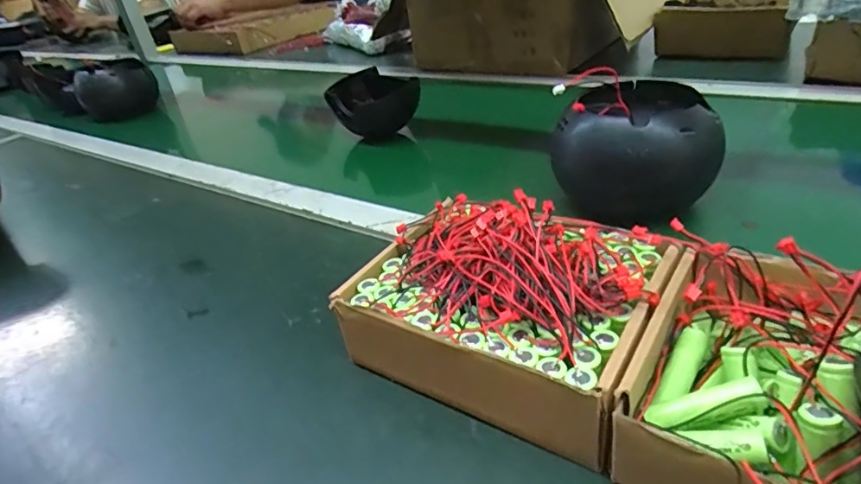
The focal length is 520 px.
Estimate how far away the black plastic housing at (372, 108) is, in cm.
70.1
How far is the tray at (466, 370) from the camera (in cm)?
31.2
